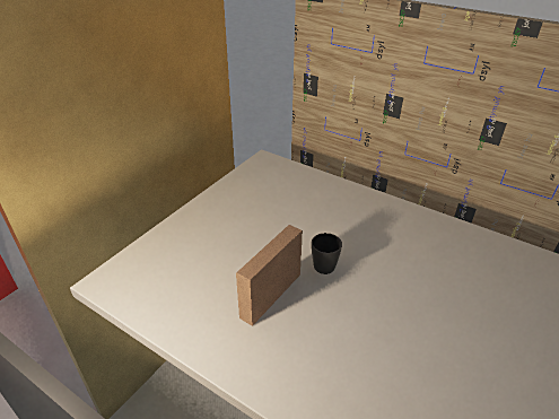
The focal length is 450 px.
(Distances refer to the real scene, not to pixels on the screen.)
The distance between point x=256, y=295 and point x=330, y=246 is 224 millimeters.
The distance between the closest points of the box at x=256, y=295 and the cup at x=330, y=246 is 27 millimeters.
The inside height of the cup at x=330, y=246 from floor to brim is 61 millimeters.
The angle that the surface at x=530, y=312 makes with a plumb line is 90 degrees.
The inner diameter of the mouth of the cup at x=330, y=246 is 57 millimeters.
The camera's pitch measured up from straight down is 52 degrees.
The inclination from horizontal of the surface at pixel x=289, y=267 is 90 degrees.
